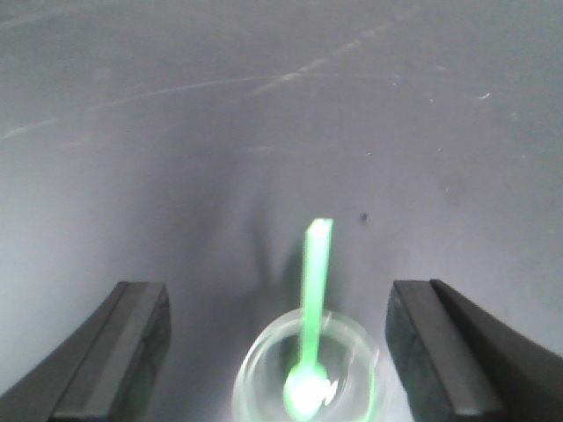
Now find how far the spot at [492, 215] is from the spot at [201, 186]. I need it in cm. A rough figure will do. 15 cm.
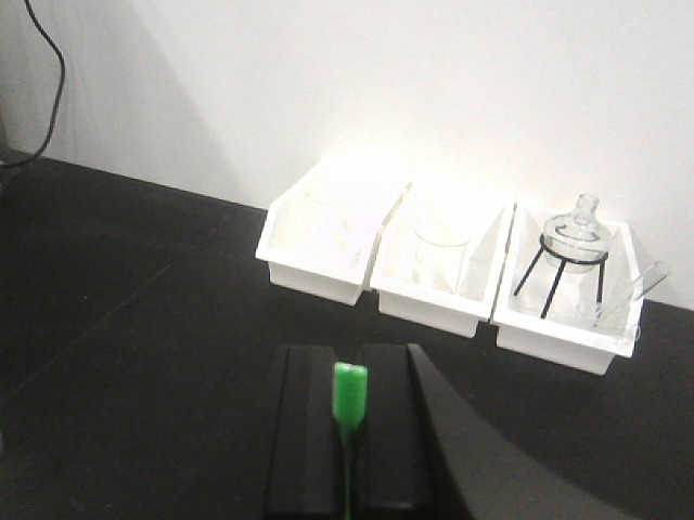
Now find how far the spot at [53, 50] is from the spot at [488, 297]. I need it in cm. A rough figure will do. 86 cm.
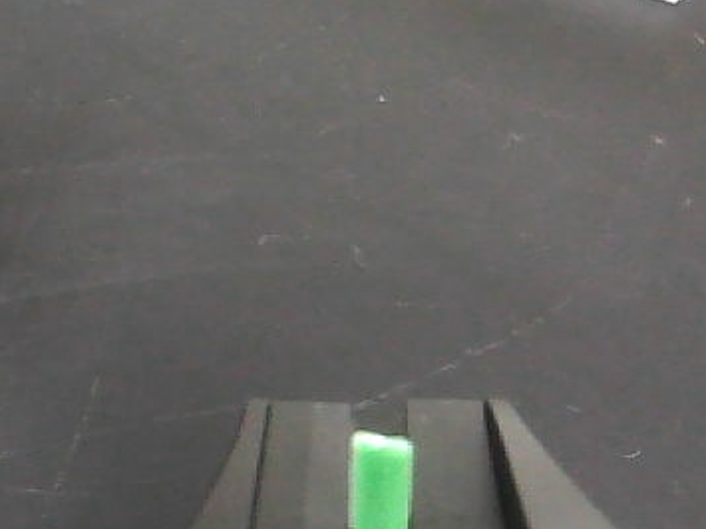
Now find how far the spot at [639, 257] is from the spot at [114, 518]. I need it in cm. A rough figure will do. 24 cm.
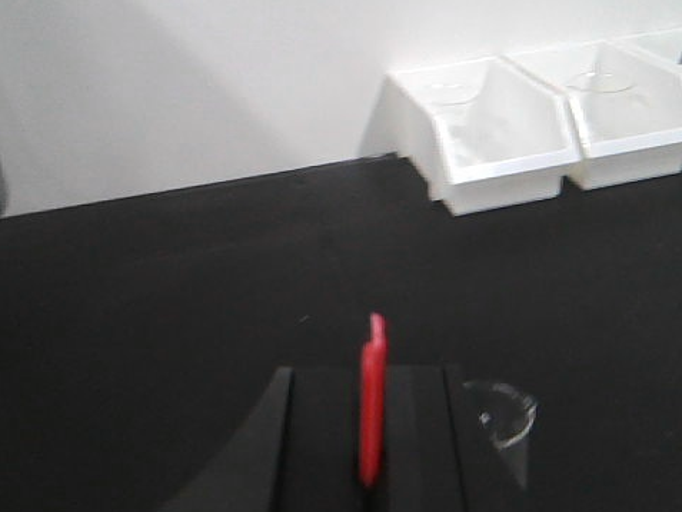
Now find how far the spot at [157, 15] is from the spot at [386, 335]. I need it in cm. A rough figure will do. 47 cm.
